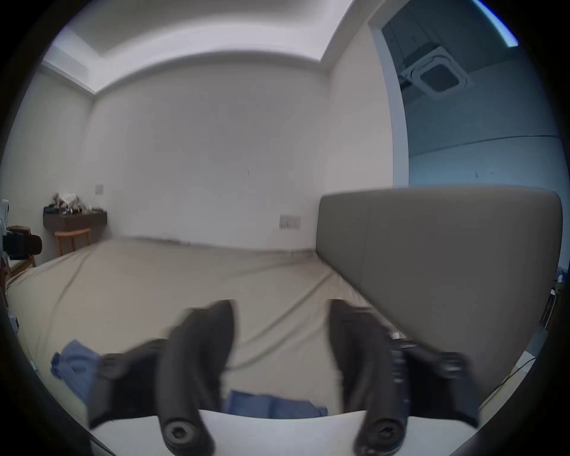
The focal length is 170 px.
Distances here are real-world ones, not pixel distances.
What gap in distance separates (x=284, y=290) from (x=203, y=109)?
1636 millimetres

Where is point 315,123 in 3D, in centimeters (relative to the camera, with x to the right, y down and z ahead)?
(27.8, -97.5, 135.5)

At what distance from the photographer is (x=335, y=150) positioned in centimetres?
124.6

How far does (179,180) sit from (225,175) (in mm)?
435

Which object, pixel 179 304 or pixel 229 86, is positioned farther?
pixel 229 86

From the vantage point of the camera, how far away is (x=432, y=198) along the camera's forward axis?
375mm

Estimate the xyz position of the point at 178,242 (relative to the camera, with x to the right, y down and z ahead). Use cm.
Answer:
(-96.5, 12.3, 132.4)

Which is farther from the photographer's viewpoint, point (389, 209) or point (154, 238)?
point (154, 238)

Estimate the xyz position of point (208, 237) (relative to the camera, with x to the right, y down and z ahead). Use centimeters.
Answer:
(-66.5, 8.2, 136.6)

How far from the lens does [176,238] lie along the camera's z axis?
4.321 feet

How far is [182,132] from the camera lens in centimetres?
119.1

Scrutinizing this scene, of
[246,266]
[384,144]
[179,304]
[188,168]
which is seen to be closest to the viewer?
[179,304]

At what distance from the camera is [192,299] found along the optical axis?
57.3 cm

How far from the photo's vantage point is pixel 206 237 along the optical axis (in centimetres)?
136.2

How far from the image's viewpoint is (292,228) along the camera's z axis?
146.2 centimetres

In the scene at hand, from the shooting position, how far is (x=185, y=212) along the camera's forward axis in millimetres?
1303

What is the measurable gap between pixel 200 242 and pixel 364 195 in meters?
1.308

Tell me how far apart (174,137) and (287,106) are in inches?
42.77

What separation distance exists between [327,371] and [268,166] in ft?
4.554

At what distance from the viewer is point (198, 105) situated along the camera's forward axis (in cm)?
117.1

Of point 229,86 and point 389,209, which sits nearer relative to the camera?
point 389,209

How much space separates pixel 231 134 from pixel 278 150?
43.9 centimetres

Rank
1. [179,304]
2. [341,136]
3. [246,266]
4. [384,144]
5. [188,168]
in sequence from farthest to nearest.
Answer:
[188,168] → [341,136] → [246,266] → [384,144] → [179,304]
